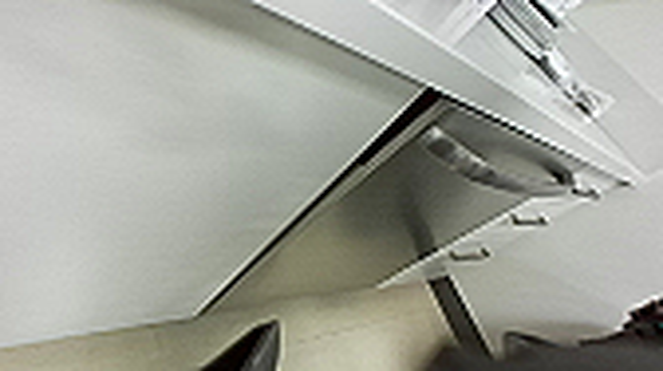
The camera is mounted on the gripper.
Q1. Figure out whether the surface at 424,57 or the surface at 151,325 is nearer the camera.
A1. The surface at 424,57.

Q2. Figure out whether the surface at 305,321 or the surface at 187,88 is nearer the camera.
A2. The surface at 187,88.

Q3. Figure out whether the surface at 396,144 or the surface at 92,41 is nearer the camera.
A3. The surface at 92,41.

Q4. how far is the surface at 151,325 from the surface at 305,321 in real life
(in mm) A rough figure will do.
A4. Approximately 445 mm.

